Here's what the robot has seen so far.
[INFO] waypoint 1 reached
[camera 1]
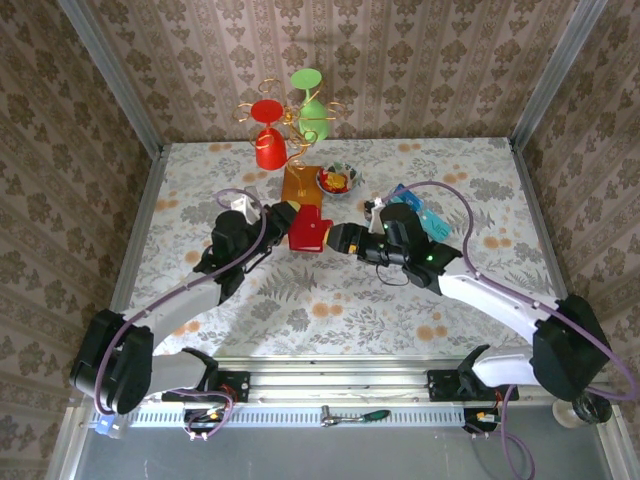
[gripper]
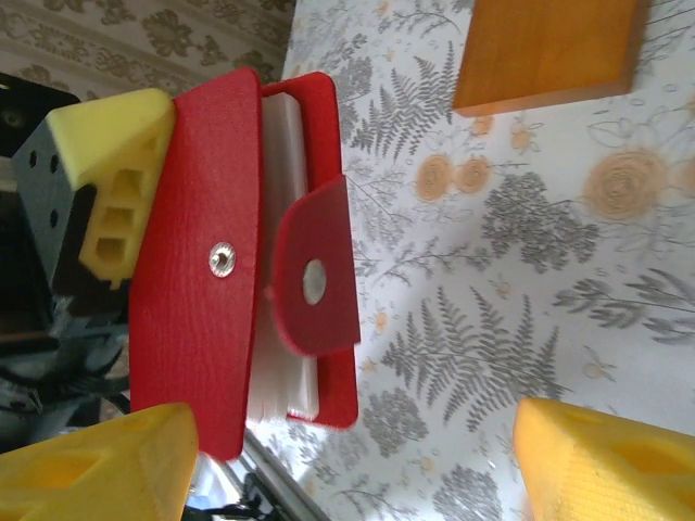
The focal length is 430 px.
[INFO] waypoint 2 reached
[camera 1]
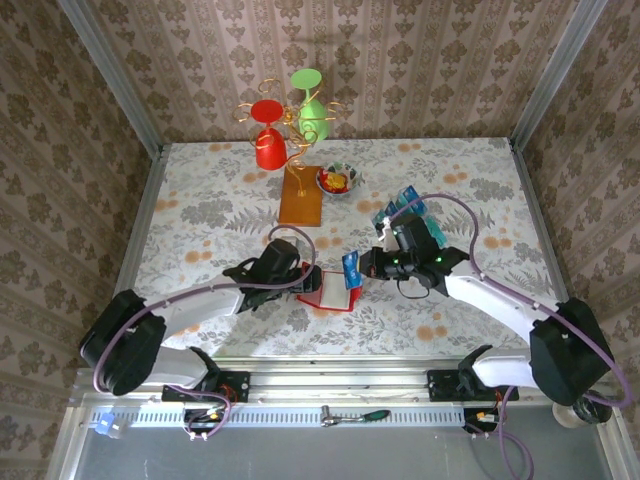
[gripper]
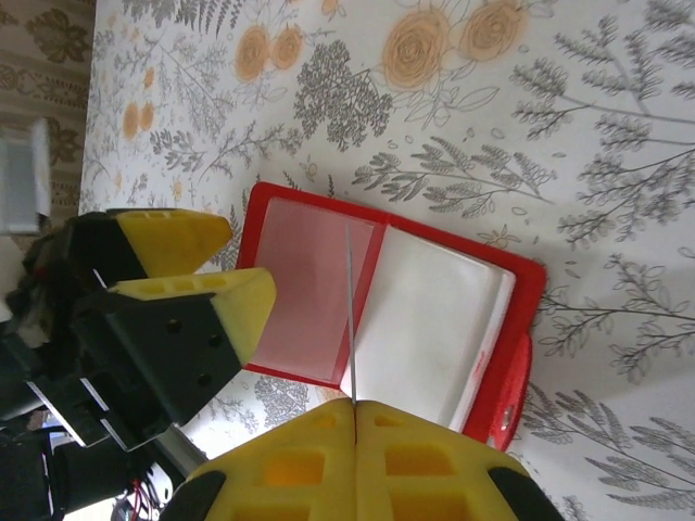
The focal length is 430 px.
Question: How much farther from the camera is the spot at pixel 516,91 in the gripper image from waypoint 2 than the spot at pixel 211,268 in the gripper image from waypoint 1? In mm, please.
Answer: 63 mm

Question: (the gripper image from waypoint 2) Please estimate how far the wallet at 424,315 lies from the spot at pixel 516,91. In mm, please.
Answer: About 111 mm

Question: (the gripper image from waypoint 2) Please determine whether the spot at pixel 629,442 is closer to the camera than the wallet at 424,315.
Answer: Yep

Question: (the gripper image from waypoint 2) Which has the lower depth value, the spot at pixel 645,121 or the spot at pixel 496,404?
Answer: The spot at pixel 645,121

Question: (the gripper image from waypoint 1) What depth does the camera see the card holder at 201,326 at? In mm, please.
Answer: About 123 mm

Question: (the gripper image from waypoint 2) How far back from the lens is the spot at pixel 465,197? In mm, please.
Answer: About 201 mm

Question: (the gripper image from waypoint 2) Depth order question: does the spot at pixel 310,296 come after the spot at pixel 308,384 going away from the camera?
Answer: Nope

